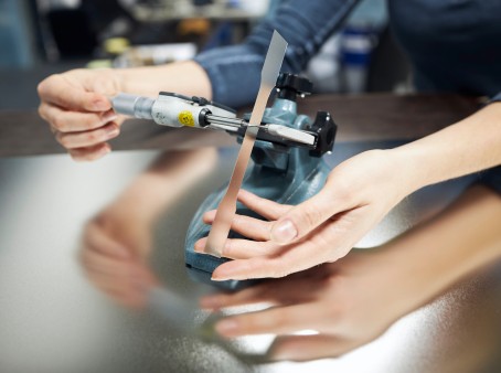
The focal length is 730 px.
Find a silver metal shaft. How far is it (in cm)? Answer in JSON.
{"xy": [245, 148], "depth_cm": 54.4}
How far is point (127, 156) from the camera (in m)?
0.77
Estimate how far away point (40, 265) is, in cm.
59.1
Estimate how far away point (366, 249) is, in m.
0.60
